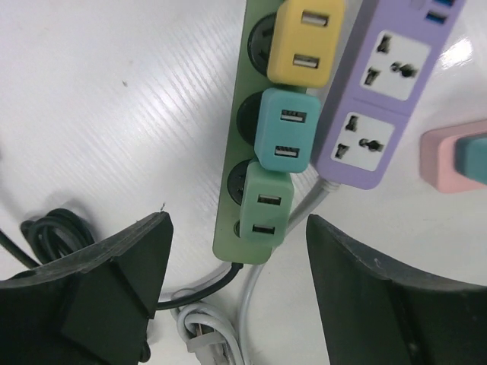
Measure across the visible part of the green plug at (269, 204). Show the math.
Real size ≈ 2.7 cm
Opposite edges: (241, 200), (290, 207)
Apparent size = √((290 − 241)² + (207 − 200)²) = 49 px
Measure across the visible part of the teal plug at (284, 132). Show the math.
Real size ≈ 4.0 cm
Opposite edges: (278, 171), (292, 92)
Apparent size = √((292 − 278)² + (171 − 92)²) = 80 px
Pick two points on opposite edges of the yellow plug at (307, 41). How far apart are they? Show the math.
Real size ≈ 3.1 cm
Opposite edges: (273, 35), (336, 46)
Apparent size = √((336 − 273)² + (46 − 35)²) = 64 px
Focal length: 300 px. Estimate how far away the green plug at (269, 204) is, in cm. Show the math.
Distance = focal length × real size ÷ apparent size = 300 × 2.7 ÷ 49 = 16.5 cm
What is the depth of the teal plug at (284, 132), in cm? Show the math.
Distance = focal length × real size ÷ apparent size = 300 × 4.0 ÷ 80 = 15.0 cm
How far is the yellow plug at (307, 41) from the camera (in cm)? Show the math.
Distance = focal length × real size ÷ apparent size = 300 × 3.1 ÷ 64 = 14.5 cm
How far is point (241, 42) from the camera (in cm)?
17.7
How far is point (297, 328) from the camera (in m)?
0.298
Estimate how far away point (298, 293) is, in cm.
28.1
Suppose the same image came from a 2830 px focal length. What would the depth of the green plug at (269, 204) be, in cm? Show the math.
Distance = focal length × real size ÷ apparent size = 2830 × 2.7 ÷ 49 = 155.9 cm
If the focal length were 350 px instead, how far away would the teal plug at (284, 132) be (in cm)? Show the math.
Distance = focal length × real size ÷ apparent size = 350 × 4.0 ÷ 80 = 17.5 cm
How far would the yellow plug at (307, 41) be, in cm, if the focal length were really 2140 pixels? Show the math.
Distance = focal length × real size ÷ apparent size = 2140 × 3.1 ÷ 64 = 103.7 cm
